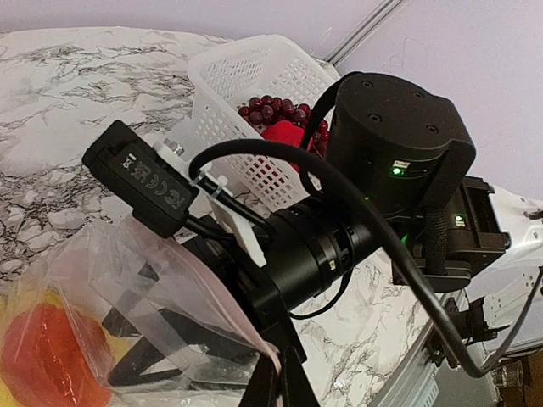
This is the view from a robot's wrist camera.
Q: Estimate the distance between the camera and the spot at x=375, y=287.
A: 44.4 cm
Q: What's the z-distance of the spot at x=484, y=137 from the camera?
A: 56.0 cm
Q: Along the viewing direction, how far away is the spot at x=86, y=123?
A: 27.9 cm
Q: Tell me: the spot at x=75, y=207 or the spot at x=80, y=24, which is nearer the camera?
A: the spot at x=75, y=207
